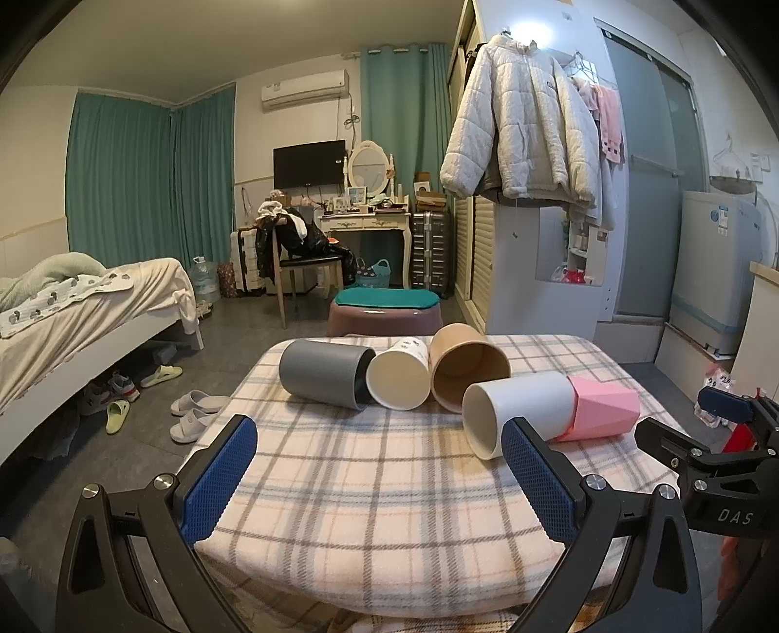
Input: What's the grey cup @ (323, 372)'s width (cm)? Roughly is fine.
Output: 7 cm
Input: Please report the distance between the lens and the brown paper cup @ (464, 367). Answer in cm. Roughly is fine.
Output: 38 cm
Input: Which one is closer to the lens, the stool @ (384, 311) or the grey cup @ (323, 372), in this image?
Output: the grey cup
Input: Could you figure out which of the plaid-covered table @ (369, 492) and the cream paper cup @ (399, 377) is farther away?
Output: the cream paper cup
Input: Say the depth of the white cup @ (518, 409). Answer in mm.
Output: 226 mm
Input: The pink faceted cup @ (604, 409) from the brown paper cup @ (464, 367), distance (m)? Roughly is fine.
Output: 0.19 m
